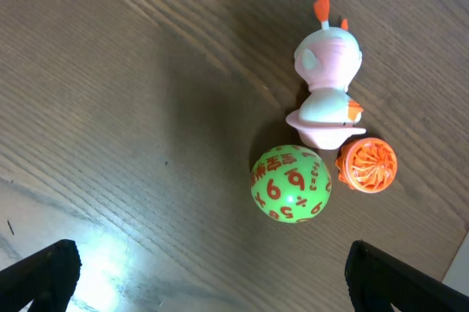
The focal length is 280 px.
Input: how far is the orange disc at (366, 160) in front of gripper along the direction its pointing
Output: Approx. 16.2 cm.
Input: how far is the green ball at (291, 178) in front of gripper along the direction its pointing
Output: Approx. 11.1 cm.
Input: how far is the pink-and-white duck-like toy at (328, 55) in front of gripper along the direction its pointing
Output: Approx. 17.7 cm.
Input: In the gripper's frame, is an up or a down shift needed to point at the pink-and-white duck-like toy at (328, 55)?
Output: The gripper should go up.
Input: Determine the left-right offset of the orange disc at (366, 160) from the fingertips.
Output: Around 14.9 cm to the right.
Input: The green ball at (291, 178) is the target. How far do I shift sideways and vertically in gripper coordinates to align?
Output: Go 6.3 cm to the right and 3.5 cm down.
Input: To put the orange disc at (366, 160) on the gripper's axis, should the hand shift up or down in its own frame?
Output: Move down.
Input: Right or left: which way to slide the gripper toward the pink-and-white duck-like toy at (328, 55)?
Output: Right for the pink-and-white duck-like toy at (328, 55).
